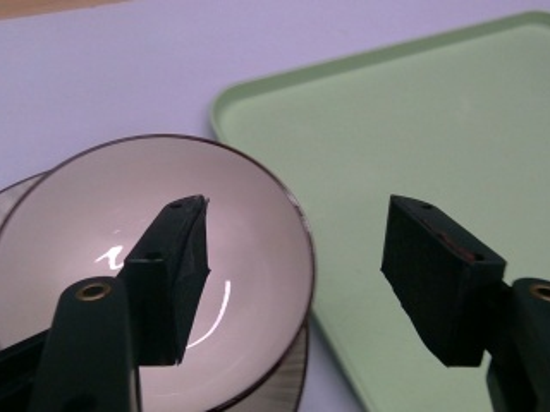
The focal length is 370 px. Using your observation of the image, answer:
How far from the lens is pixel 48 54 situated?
28.2 cm

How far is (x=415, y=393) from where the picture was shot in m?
0.186

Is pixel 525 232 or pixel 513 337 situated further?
pixel 525 232

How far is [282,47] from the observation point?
0.324m

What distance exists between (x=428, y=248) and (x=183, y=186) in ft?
0.411

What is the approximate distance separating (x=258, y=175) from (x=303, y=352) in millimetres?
86

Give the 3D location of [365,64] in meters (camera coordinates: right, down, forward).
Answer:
(0.076, -0.119, 0.316)

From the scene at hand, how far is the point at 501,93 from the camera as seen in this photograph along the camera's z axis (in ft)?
1.058

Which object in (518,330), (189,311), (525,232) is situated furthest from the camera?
(525,232)

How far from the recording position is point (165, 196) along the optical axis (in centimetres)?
18.2

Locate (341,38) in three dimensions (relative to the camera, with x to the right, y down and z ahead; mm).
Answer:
(60, -153, 342)

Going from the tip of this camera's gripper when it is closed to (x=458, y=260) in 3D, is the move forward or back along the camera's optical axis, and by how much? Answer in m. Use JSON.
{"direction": "back", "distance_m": 0.040}

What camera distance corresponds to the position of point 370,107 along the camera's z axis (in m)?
0.293

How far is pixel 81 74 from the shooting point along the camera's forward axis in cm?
27.5

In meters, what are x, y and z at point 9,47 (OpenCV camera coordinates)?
(-0.207, -0.124, 0.281)

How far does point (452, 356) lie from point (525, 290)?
0.066ft

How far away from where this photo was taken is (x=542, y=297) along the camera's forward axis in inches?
2.61

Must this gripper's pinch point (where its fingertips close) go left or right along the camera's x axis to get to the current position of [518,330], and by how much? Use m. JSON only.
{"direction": "right", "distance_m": 0.036}

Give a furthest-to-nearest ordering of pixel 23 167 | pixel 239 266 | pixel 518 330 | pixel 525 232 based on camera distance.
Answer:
pixel 525 232 → pixel 23 167 → pixel 239 266 → pixel 518 330

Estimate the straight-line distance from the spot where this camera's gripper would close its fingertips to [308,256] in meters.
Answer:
0.036

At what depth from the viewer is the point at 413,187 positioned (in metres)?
0.255

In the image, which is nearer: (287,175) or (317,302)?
(317,302)

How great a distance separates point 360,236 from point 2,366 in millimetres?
195

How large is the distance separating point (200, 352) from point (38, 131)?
7.21 inches

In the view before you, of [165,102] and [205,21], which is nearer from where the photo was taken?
[165,102]

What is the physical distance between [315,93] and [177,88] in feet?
0.348

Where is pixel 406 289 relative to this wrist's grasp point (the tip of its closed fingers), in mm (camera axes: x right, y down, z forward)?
(27, 13, -21)
